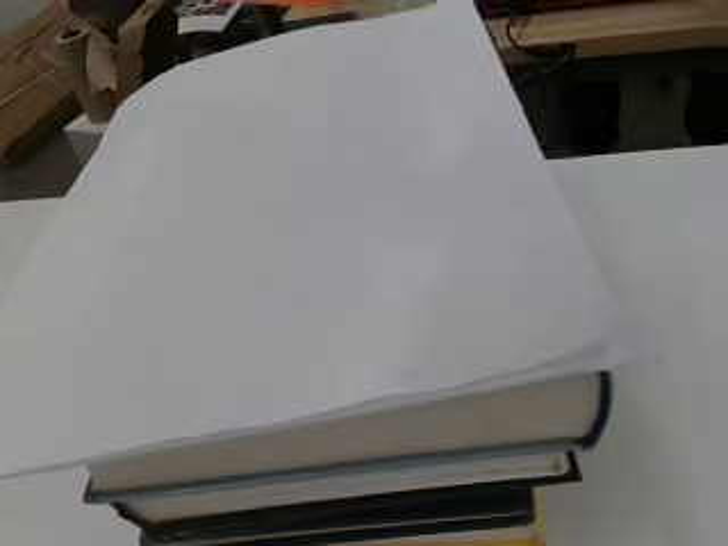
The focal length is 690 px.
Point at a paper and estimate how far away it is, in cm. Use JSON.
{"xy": [331, 230], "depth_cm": 26.3}
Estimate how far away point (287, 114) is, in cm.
34.0
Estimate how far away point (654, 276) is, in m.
0.435
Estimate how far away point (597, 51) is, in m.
0.976
